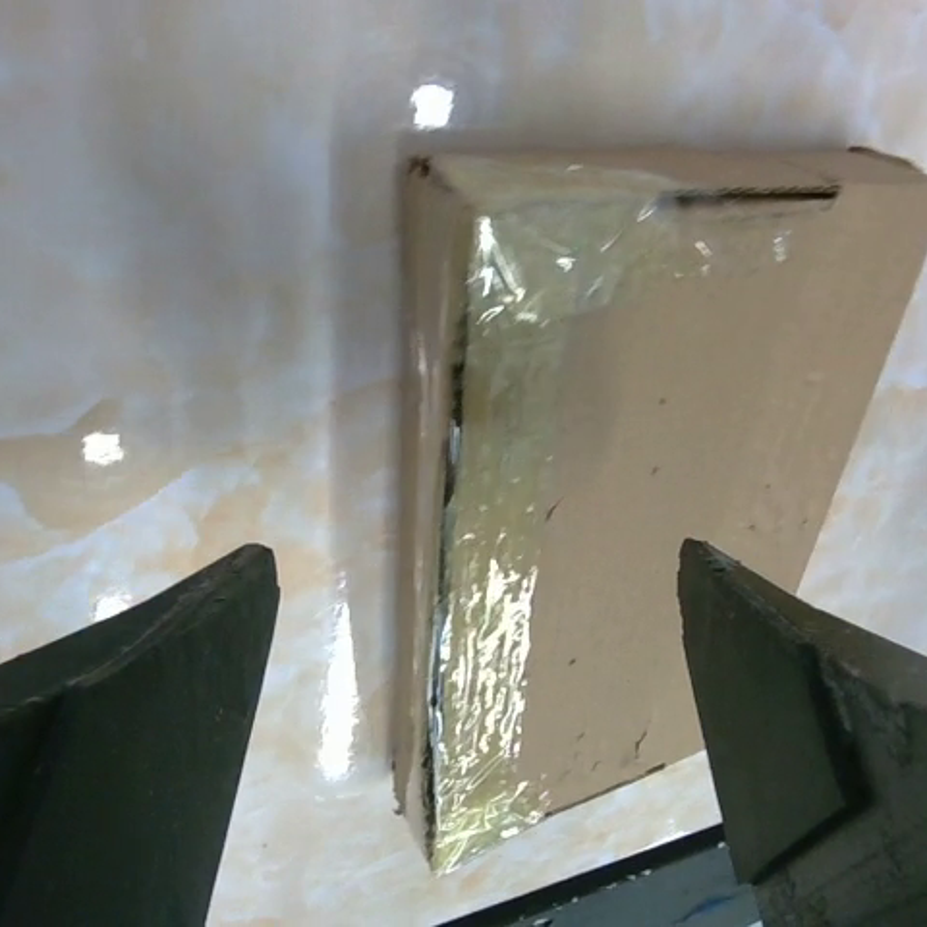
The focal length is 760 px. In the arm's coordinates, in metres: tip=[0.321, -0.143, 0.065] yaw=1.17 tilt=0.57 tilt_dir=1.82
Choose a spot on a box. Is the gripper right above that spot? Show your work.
Box: at (649, 333)
Going straight down, the gripper lands at: (441, 520)
Offset right in the image: about 0.047 m
Offset up in the image: about 0.034 m
Image right, in the arm's axes = (cos(yaw), sin(yaw)) = (cos(1.17), sin(1.17)) = (0.390, 0.921)
Image up, in the arm's axes = (-sin(yaw), cos(yaw)) = (-0.921, 0.390)
Move = offset right * image right + offset up * image up = 0.047 * (0.390, 0.921) + 0.034 * (-0.921, 0.390) = (-0.013, 0.057) m
New position = tip + move = (0.321, -0.143) + (-0.013, 0.057) = (0.308, -0.086) m
Length of the move = sqrt((-0.013)^2 + 0.057^2) = 0.058 m
Lined up (within 0.02 m)? 0.058 >= 0.02, so no
